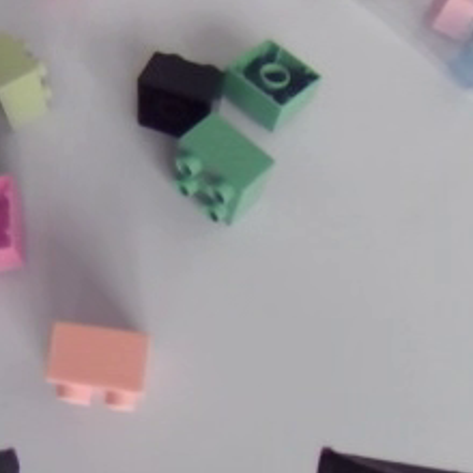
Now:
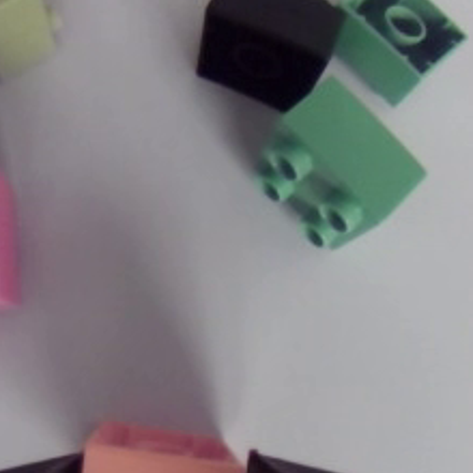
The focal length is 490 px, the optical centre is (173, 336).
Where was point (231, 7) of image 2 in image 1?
[151, 78]
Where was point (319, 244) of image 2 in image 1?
[216, 220]
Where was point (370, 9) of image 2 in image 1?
[252, 69]
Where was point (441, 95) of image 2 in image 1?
[312, 122]
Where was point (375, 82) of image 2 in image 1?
[258, 118]
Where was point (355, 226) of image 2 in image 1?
[230, 199]
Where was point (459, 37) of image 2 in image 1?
[314, 78]
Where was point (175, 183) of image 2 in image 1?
[123, 191]
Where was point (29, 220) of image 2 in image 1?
[30, 216]
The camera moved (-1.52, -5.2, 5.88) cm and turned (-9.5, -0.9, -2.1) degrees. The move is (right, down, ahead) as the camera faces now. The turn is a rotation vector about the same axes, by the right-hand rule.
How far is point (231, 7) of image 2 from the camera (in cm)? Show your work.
Same point in image 1: (151, 78)
Lens distortion: too large to triangulate
Estimated depth ≈ 9.6 cm
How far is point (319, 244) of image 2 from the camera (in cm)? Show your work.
Same point in image 1: (216, 220)
Lens distortion: too large to triangulate
Estimated depth ≈ 12.1 cm
